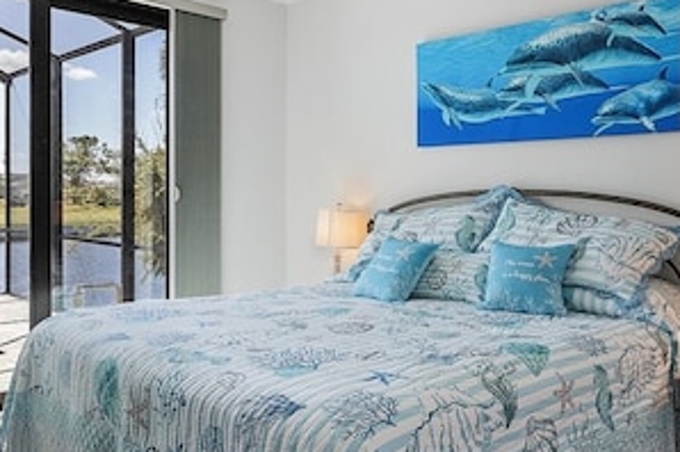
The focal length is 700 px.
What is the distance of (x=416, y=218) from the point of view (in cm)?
376

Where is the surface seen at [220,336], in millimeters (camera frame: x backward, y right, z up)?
(-2428, -391, -364)

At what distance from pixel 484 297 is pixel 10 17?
3080mm

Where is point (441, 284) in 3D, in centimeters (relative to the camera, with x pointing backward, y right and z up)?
(-328, 48, -27)

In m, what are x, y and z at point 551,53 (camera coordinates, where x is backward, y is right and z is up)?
(-3.46, 1.08, 0.88)

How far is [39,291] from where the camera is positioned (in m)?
4.23

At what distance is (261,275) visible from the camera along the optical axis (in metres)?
5.12

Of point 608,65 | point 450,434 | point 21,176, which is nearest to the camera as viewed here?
point 450,434

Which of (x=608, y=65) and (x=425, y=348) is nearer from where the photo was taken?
(x=425, y=348)

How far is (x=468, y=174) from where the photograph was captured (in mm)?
3936

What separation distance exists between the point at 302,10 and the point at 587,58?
2370 mm

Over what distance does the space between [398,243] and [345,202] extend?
1.37 m

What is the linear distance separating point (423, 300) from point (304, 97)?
228 centimetres

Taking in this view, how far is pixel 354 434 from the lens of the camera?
1.62 metres

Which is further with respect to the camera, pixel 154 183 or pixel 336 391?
pixel 154 183

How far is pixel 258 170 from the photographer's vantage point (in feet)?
16.7

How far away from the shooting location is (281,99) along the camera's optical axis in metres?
5.18

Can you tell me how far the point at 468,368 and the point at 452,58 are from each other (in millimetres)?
2356

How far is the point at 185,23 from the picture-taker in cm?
463

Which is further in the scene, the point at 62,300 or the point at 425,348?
the point at 62,300

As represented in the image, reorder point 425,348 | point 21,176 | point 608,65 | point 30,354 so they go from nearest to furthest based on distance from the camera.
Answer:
point 425,348
point 30,354
point 608,65
point 21,176

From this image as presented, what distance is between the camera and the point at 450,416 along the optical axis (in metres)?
1.81

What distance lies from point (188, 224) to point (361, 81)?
1.48 m
